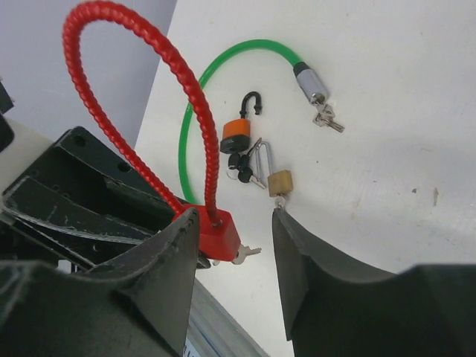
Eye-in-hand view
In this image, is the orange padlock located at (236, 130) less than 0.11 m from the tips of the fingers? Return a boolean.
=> false
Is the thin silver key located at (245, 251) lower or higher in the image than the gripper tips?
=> The thin silver key located at (245, 251) is lower in the image.
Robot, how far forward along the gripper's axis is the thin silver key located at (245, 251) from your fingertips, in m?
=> Roughly 0.005 m ahead of the tips.
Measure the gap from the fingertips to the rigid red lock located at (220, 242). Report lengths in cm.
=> That's about 2.3 cm.
